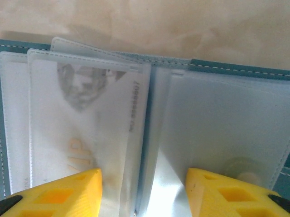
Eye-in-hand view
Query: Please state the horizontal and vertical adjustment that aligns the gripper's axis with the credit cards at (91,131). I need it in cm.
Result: Roughly 2.6 cm to the left and 2.6 cm up.
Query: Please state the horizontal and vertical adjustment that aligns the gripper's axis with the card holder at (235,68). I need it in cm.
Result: Roughly 3.8 cm to the right and 5.6 cm up.
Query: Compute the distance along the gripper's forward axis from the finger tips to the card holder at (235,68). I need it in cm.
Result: 0.8 cm more.
